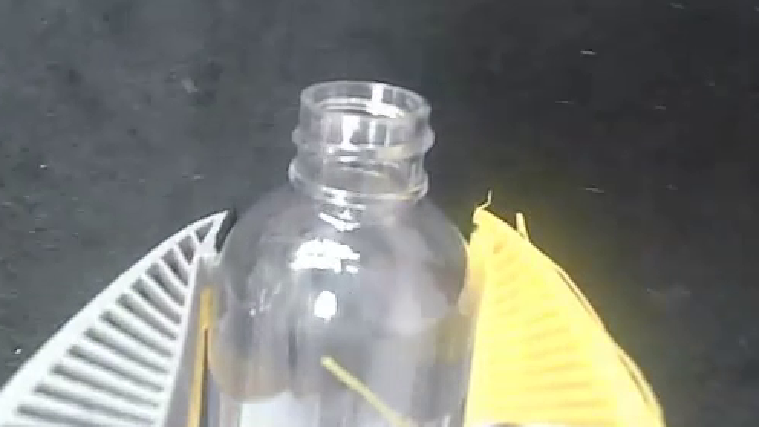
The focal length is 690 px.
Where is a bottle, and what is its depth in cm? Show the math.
Position in the image: (342, 329)
Endpoints: (213, 297), (473, 297)
Size in pixels = 473 - 213 = 260 px
Actual size ≈ 4.1 cm
Distance from the camera = focal length * actual size / size in pixels = 690 * 4.1 / 260 = 10.9 cm
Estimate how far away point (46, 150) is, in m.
0.159
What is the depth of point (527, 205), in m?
0.153
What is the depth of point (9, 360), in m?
0.179
